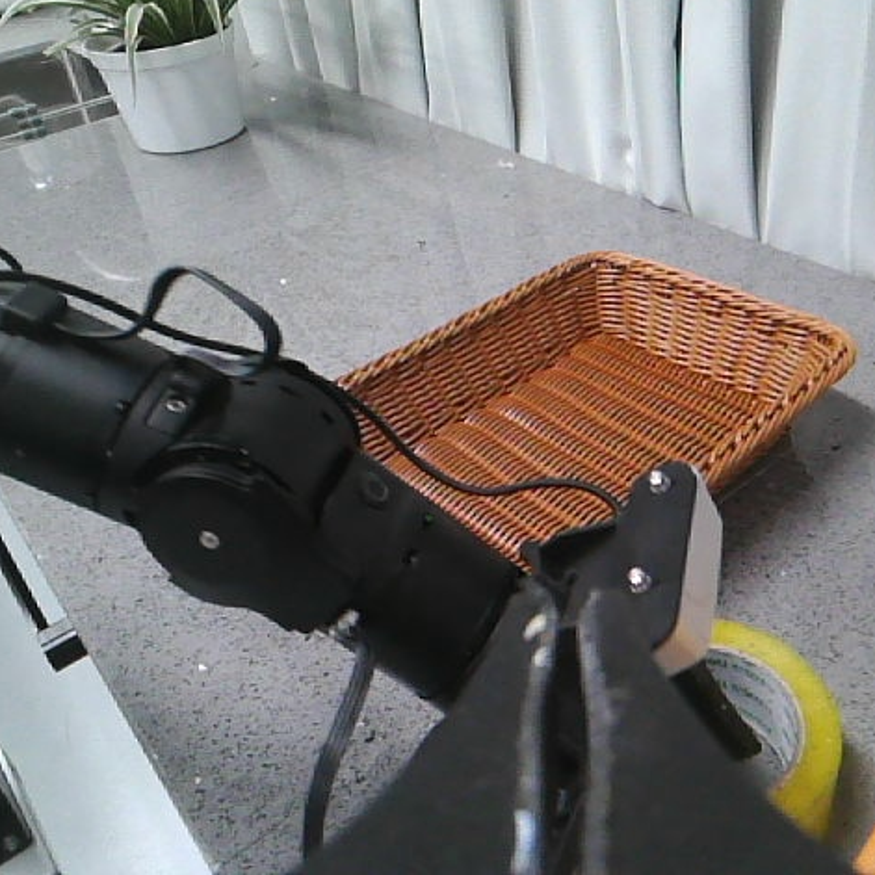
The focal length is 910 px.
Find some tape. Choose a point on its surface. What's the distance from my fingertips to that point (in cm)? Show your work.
Where the fingertips would meet: at (558, 657), depth ~ 11.7 cm
Tape: at (783, 699), depth ~ 39.8 cm
Ahead = object depth - fingertip depth = 39.8 - 11.7 = 28.1 cm
Right of the fingertips ~ 9.9 cm
Down from the fingertips ~ 9.4 cm
Total distance = sqrt(ahead**2 + right**2 + down**2) = sqrt(28.1**2 + 9.9**2 + 9.4**2) = 31.2 cm
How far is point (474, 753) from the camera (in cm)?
7.8
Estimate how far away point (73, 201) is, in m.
1.05
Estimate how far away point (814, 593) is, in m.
0.50
